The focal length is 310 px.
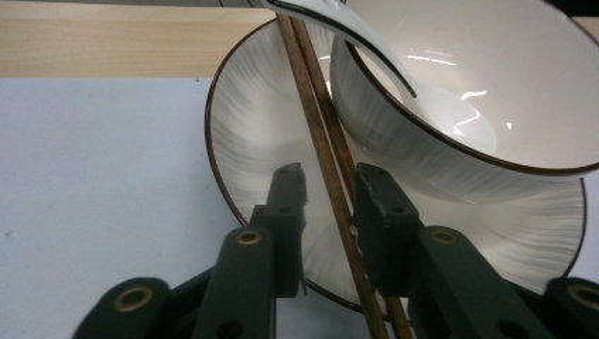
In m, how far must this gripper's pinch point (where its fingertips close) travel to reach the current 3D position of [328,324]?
0.059

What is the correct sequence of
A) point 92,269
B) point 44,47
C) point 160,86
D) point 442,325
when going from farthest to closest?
1. point 44,47
2. point 160,86
3. point 92,269
4. point 442,325

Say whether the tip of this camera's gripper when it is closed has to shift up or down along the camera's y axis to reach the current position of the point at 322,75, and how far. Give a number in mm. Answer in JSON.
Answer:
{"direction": "up", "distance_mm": 49}

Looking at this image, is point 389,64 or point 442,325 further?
point 389,64

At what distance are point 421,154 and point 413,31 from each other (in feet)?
0.267

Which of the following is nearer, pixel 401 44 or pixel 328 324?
pixel 328 324

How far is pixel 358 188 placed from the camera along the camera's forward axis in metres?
0.094

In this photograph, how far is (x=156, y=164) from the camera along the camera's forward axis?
0.498ft

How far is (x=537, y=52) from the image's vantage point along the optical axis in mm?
141

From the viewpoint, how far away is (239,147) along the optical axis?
14.3cm

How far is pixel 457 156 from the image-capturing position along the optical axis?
9.4 centimetres

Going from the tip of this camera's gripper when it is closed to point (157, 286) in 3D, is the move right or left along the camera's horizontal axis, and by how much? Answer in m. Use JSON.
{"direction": "left", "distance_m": 0.037}

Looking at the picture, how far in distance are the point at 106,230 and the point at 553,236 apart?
0.196m

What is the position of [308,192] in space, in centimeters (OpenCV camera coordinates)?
(0.4, 1.1, 14.0)

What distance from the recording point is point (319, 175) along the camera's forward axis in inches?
5.99

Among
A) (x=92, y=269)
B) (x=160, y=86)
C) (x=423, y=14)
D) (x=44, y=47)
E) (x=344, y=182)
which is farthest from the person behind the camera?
(x=44, y=47)

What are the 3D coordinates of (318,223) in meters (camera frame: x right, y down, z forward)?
(0.008, 0.022, 0.127)

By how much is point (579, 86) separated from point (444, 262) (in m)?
0.124

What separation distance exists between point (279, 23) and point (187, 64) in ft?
0.270

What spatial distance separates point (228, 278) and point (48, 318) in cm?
10.5

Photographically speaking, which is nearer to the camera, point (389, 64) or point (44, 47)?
point (389, 64)

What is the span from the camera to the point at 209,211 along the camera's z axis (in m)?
0.145

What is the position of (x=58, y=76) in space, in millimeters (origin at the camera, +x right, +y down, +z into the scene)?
(-155, -60, 196)

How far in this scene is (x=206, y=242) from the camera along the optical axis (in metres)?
0.137

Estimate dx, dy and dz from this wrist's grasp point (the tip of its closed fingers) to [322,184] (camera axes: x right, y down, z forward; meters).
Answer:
(0.001, 0.000, 0.033)

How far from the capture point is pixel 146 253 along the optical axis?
0.431 feet
